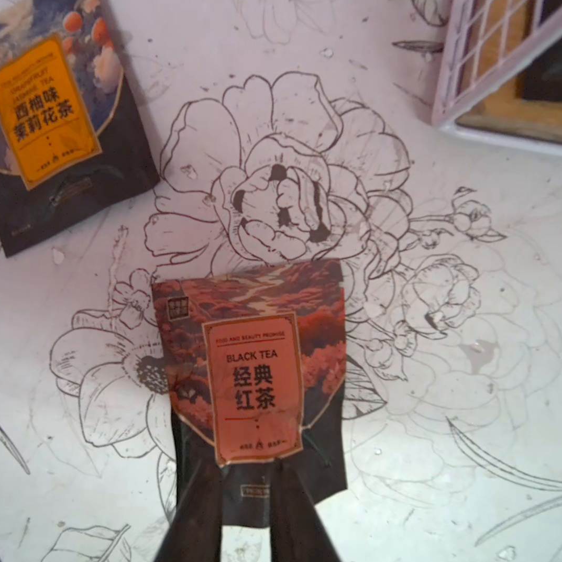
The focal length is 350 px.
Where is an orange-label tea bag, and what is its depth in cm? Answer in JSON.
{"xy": [255, 374], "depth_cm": 13.7}
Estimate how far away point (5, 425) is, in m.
0.155
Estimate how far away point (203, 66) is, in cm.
14.5
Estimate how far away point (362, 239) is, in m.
0.142
